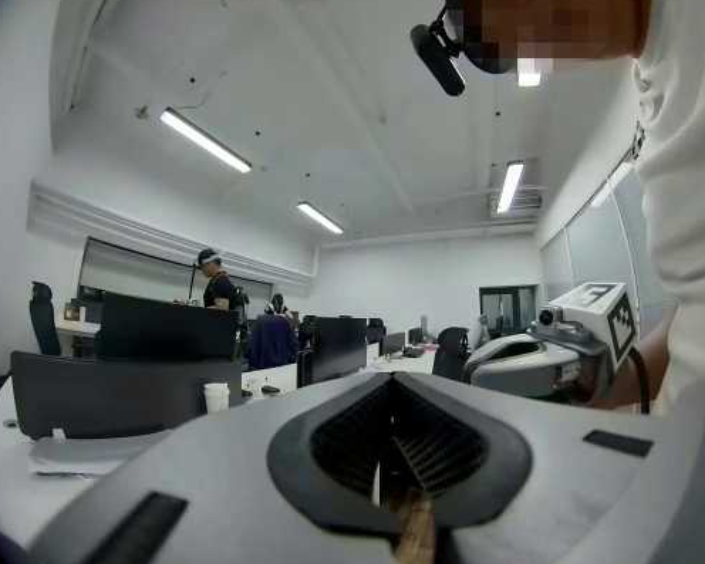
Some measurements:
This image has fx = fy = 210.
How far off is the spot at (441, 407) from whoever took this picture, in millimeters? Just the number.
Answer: 70
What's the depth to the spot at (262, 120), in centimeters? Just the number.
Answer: 230.3
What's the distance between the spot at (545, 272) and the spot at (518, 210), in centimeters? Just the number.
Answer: 122.9
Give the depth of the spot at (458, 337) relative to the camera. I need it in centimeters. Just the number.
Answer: 121.8
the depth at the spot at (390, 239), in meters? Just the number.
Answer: 4.422
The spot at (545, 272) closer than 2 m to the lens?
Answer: no
